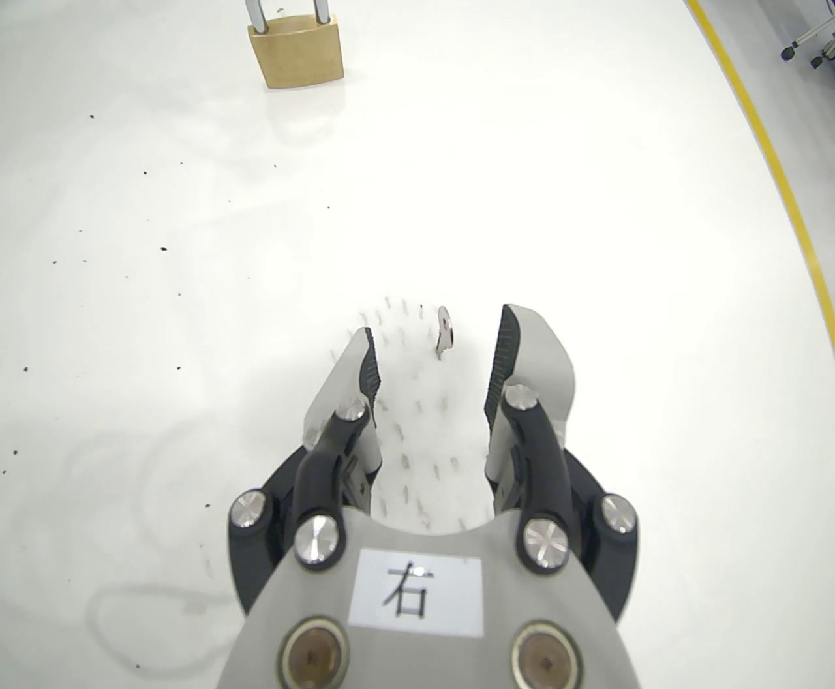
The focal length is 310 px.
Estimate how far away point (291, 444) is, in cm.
14.5
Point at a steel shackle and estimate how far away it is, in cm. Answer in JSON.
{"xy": [257, 15], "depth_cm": 13.4}
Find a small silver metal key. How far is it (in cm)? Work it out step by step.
Location: (445, 331)
Edge pixels: (444, 351), (447, 309)
Span in the image = √((447 − 444)² + (351 − 309)²) = 42 px
Real span ≈ 2.2 cm
Depth = focal length × real span ÷ span in the image = 310 × 2.2 ÷ 42 = 16.2 cm
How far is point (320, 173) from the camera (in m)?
0.167
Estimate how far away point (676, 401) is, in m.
0.176
